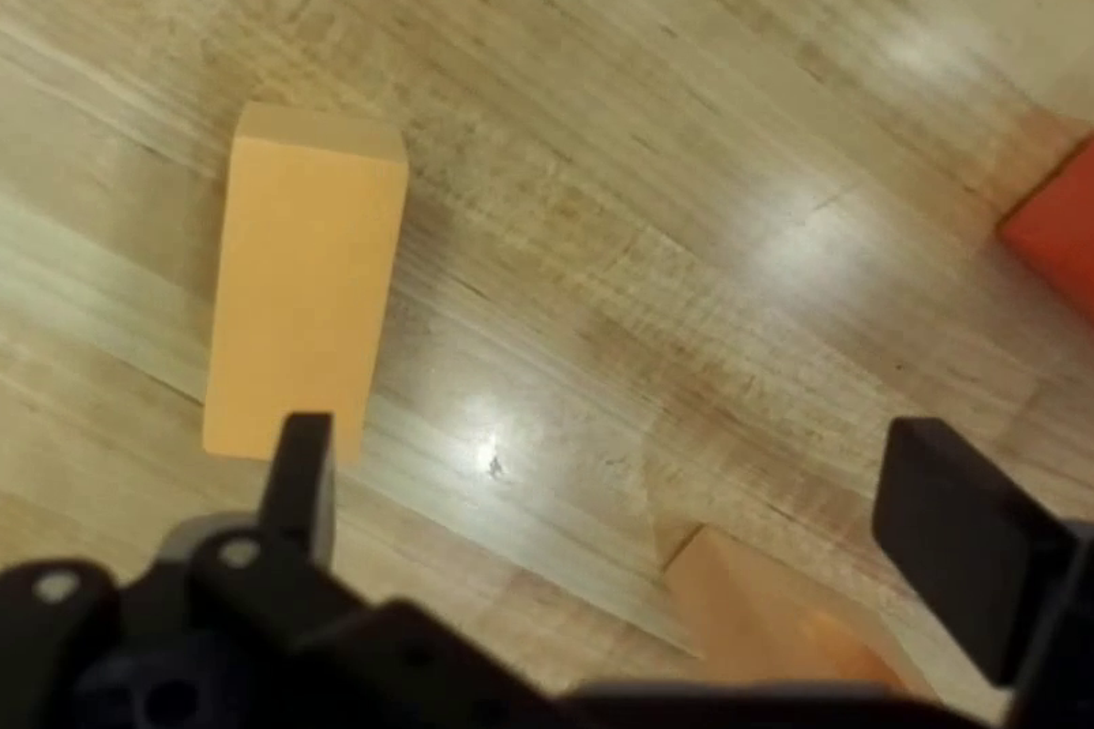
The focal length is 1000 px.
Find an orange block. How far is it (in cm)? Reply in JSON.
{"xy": [307, 288], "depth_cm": 21.3}
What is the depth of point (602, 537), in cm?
30.3
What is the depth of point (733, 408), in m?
0.291
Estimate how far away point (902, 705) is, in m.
0.094
